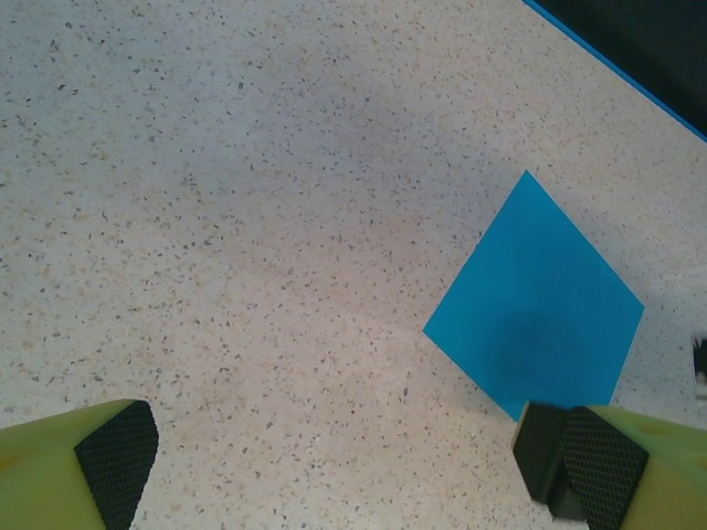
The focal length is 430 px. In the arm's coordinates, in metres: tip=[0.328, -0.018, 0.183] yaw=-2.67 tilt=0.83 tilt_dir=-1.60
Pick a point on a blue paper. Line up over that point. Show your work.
Blue paper: pixel (536, 319)
Where the gripper would land: (221, 386)
Error right in the picture ≈ 0.250 m
Error up in the picture ≈ 0.050 m
Picture right, in the arm's axes = (cos(yaw), sin(yaw)) = (cos(-2.67), sin(-2.67)) = (-0.891, -0.454)
Picture up, in the arm's axes = (-sin(yaw), cos(yaw)) = (0.454, -0.891)
Move = error right × picture right + error up × picture up = 0.250 × (-0.891, -0.454) + 0.050 × (0.454, -0.891) = (-0.200, -0.158) m
Target = tip + move = (0.328, -0.018) + (-0.200, -0.158) = (0.128, -0.176) m
Length of the move = √((-0.200)² + (-0.158)²) = 0.255 m
Lined up to begin with (within 0.02 m)? 0.255 ≥ 0.02, so no
